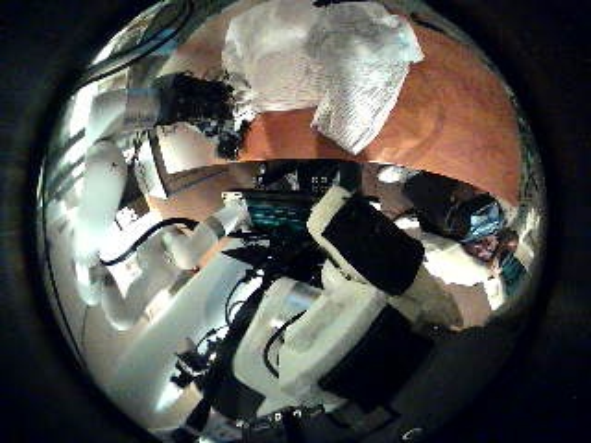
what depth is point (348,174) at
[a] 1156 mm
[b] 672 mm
[b]

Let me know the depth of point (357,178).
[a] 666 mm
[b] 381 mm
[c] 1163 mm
[a]

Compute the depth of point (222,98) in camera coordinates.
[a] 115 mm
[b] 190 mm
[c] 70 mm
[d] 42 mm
[b]

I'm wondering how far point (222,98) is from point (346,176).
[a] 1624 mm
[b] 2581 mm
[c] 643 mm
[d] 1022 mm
[c]

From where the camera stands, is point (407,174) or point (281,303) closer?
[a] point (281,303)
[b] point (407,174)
[a]

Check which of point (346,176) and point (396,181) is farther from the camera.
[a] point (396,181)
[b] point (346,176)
[a]

